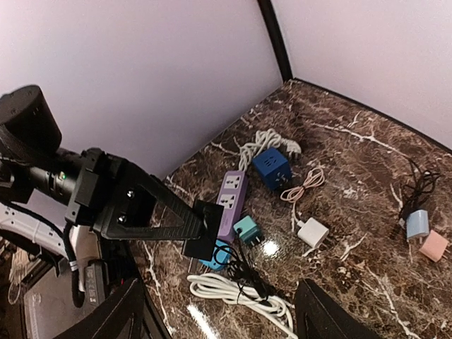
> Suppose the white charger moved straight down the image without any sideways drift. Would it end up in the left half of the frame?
No.
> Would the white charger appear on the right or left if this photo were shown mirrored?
Left.
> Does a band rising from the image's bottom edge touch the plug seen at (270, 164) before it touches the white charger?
No.
